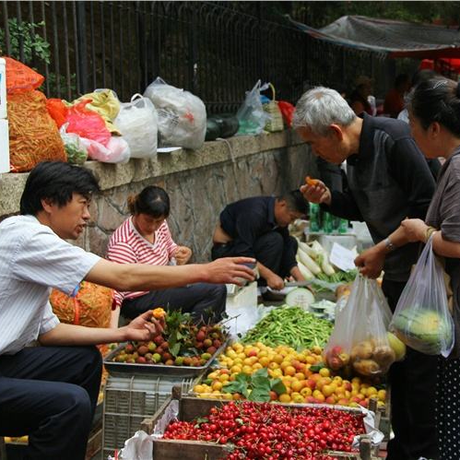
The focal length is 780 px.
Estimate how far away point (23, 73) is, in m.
4.250
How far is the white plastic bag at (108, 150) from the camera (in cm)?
525.0
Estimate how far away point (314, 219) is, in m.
8.977
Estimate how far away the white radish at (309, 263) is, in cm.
774.6
